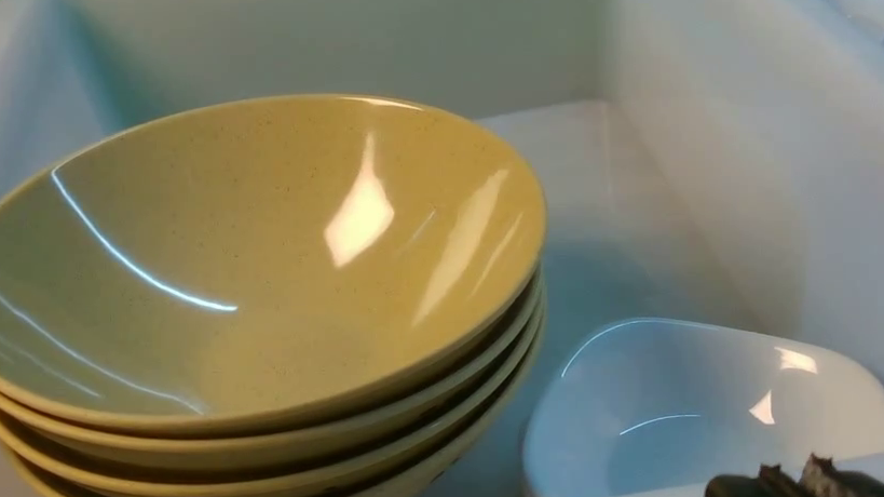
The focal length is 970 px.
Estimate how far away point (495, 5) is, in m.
0.634
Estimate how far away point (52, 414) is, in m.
0.291
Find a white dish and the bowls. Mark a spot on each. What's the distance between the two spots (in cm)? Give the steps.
White dish: at (703, 407), depth: about 40.2 cm
Bowls: at (250, 298), depth: about 46.2 cm
Gap in the image plane: about 20.2 cm
Depth gap = 46.2 - 40.2 = 6.0 cm
Total distance = sqrt(gap in the image plane^2 + depth gap^2) = sqrt(20.2^2 + 6.0^2) = 21.1 cm
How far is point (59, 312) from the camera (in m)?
0.395
